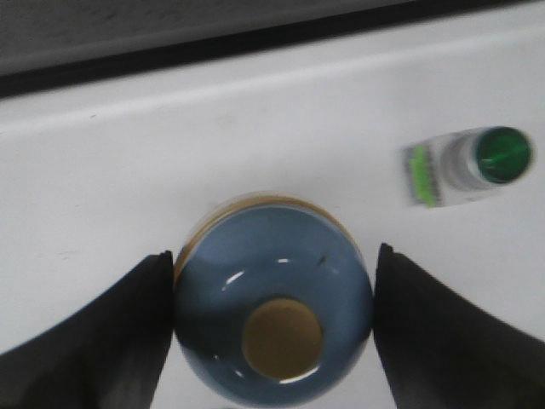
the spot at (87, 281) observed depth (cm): 23.4
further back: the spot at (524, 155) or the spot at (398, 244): spot at (398, 244)
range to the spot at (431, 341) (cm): 8.5
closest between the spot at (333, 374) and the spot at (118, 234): spot at (333, 374)
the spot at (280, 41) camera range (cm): 25.9
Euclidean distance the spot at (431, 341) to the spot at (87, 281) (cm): 20.2
